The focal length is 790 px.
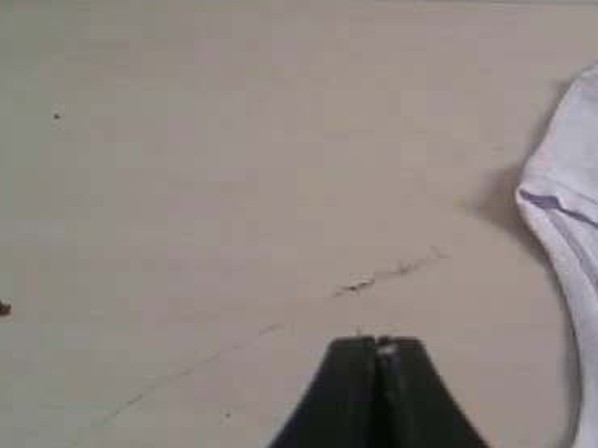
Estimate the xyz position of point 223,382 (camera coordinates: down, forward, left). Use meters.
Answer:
(0.067, 0.347, 0.031)

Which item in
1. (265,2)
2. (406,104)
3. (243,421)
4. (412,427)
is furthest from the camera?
(265,2)

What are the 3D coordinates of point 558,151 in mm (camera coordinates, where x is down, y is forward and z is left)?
(-44, 475, -159)

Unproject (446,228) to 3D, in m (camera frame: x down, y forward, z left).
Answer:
(0.003, 0.421, -0.079)

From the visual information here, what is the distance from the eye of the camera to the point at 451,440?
86mm

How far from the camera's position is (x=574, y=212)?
427 mm

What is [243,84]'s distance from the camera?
55.3 centimetres

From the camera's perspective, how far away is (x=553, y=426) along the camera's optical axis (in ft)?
1.048

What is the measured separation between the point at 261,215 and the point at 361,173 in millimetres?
68

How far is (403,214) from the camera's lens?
43.2cm

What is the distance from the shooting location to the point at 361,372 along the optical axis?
10.3 cm

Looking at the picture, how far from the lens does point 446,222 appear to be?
42.6cm

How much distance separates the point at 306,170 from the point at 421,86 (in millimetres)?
129

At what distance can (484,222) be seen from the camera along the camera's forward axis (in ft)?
1.393

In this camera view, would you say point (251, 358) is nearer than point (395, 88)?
Yes

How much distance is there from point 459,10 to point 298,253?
0.332 metres

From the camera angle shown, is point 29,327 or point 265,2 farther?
point 265,2

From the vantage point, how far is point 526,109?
20.35 inches

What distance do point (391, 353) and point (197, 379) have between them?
250mm

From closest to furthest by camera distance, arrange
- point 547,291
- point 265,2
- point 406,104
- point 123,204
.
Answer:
point 547,291 < point 123,204 < point 406,104 < point 265,2

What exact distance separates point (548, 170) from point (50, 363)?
287 mm

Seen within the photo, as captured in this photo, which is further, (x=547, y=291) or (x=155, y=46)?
(x=155, y=46)

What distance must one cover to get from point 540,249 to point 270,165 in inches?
6.48
